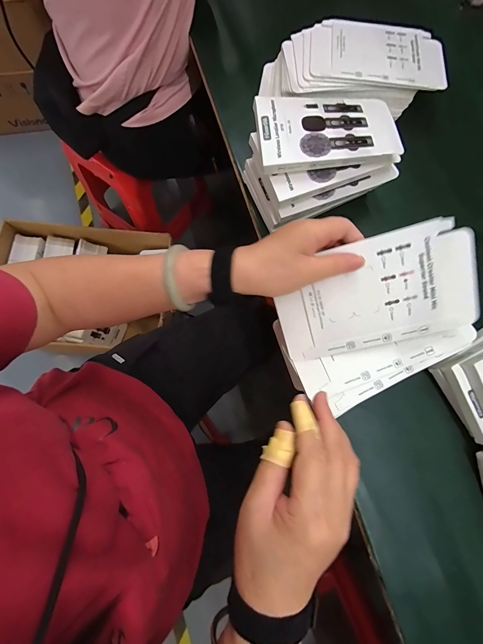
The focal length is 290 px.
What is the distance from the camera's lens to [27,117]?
1.269 meters

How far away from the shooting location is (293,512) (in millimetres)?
192

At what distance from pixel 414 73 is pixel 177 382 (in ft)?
1.950

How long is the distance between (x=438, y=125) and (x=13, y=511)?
0.814 m

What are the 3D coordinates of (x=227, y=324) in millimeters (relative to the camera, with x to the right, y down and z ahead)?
(-24, 4, 519)

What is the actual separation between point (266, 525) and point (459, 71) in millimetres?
743

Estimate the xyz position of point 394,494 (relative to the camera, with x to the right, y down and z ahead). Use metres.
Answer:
(0.197, 0.222, 0.371)

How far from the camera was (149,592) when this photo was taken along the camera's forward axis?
0.269 metres

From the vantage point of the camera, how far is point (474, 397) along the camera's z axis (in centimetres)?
33.9

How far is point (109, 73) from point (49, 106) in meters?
0.175

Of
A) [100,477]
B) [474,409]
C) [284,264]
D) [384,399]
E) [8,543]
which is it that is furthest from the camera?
[384,399]

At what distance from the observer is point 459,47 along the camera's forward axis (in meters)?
0.510

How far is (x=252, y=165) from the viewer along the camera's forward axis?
0.403 m

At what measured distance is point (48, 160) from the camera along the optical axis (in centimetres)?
157.3

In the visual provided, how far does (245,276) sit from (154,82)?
1.764 feet

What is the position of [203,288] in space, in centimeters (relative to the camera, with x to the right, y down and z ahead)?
(-3.8, -3.3, 28.6)

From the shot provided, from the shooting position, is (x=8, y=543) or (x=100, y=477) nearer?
(x=8, y=543)

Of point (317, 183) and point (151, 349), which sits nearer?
point (317, 183)

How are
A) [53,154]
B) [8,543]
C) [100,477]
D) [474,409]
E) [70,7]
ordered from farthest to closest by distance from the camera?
[53,154] → [70,7] → [474,409] → [100,477] → [8,543]

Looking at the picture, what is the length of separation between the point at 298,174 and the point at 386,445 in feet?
1.215

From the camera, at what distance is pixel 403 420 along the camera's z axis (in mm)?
392

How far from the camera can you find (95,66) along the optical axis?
514 millimetres

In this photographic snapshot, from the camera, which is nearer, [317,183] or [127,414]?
[317,183]
